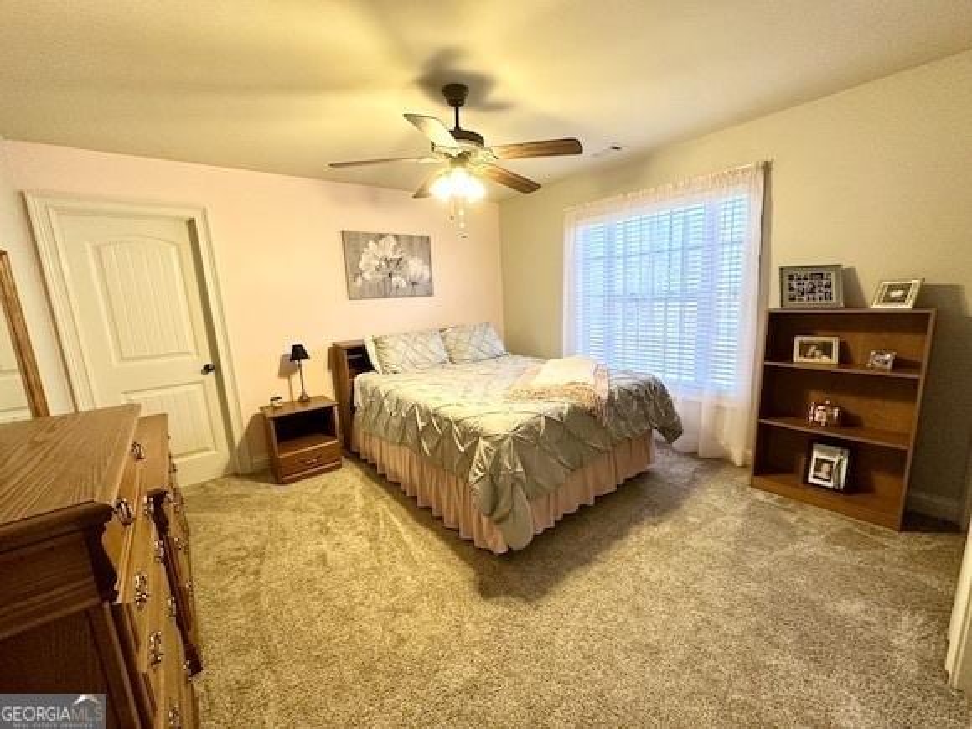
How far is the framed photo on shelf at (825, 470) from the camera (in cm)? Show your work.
Opposite edges: (832, 444), (824, 488)
Physical span ≈ 27.1 cm
Span in the image = √((832 − 824)² + (488 − 444)²) = 45 px
Focal length ≈ 400 px
Distance = focal length × physical span / span in the image = 400 × 27.1 / 45 = 240.9 cm
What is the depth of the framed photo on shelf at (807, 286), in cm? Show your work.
Opposite edges: (779, 286), (843, 286)
Physical span ≈ 38.4 cm
Span in the image = 843 − 779 = 64 px
Distance = focal length × physical span / span in the image = 400 × 38.4 / 64 = 240.0 cm
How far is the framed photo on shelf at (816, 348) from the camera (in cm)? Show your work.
Opposite edges: (793, 349), (839, 351)
Physical span ≈ 28.5 cm
Span in the image = √((839 − 793)² + (351 − 349)²) = 46 px
Distance = focal length × physical span / span in the image = 400 × 28.5 / 46 = 247.8 cm
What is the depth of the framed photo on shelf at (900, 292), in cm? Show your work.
Opposite edges: (871, 307), (922, 280)
Physical span ≈ 30.8 cm
Span in the image = √((922 − 871)² + (307 − 280)²) = 58 px
Distance = focal length × physical span / span in the image = 400 × 30.8 / 58 = 212.4 cm
